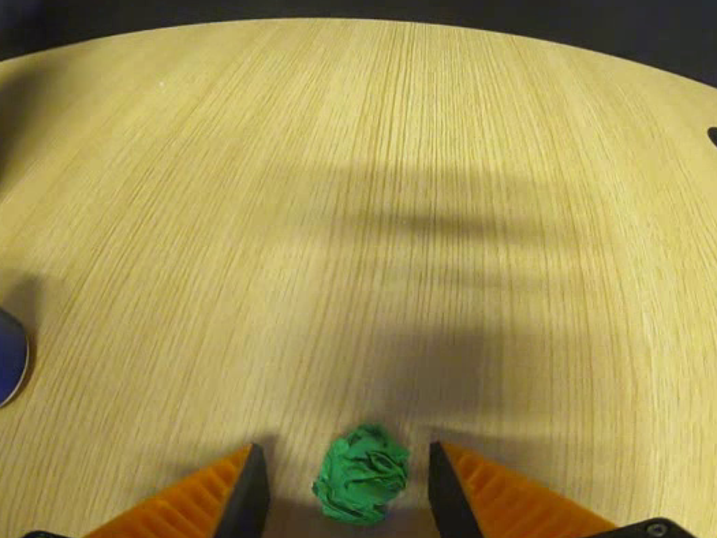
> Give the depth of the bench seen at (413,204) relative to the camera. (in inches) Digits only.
9.0
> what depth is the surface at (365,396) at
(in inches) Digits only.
6.7
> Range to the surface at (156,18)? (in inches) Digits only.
15.4
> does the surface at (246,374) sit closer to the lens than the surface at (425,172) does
Yes
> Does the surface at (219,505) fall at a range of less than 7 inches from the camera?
Yes
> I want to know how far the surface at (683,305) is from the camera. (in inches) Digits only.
7.5
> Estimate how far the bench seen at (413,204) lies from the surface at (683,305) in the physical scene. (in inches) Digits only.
6.5
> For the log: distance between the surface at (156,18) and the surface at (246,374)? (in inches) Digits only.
18.8
